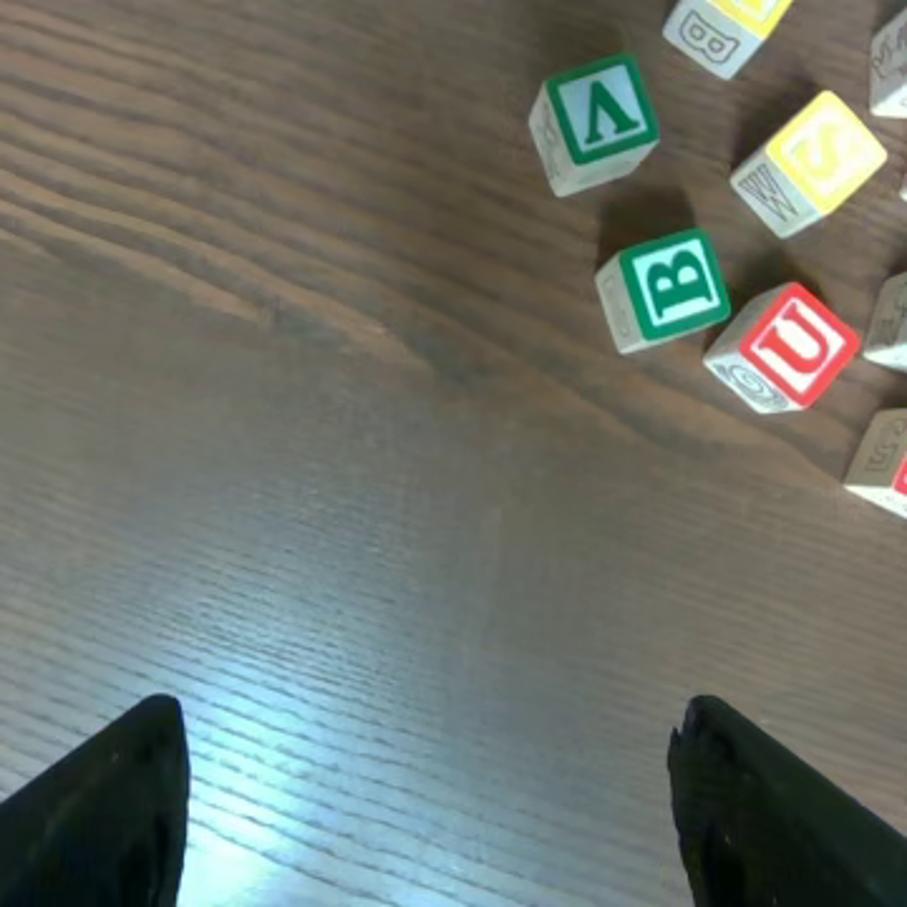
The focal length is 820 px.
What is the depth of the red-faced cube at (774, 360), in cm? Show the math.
Physical size ≈ 3.8 cm
Endpoints: (743, 396), (823, 305)
Apparent size = √((823 - 743)² + (396 - 305)²) = 121 px
Depth = focal length · physical size / apparent size = 820 · 3.8 / 121 = 25.8 cm
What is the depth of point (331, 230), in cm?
28.3
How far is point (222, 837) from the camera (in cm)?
28.0
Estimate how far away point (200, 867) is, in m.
0.280
